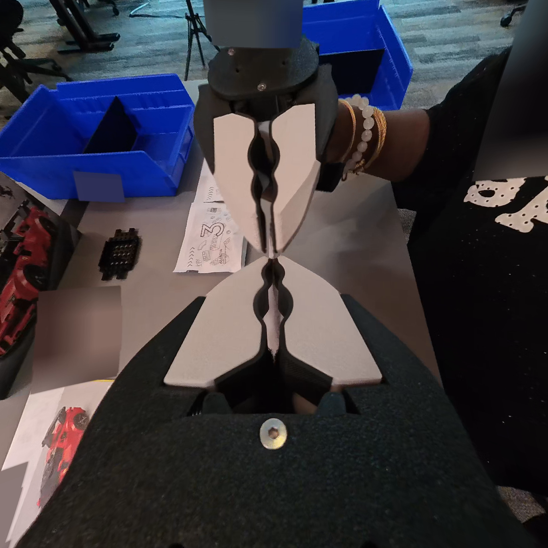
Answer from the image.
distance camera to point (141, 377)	6.5 centimetres
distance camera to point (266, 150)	17.5 centimetres
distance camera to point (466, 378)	24.8 centimetres
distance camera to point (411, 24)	200.3 centimetres
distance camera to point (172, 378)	6.5 centimetres
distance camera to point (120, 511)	4.0 centimetres
